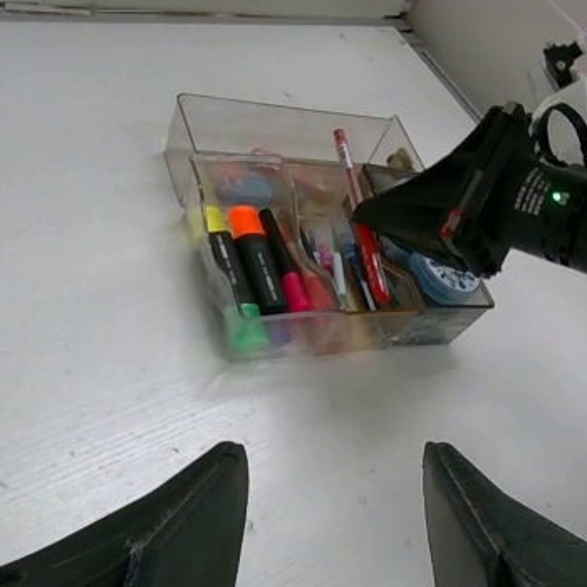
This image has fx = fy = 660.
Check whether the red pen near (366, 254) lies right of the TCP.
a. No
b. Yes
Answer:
b
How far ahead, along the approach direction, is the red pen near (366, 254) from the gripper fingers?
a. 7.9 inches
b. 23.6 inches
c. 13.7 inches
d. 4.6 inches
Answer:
c
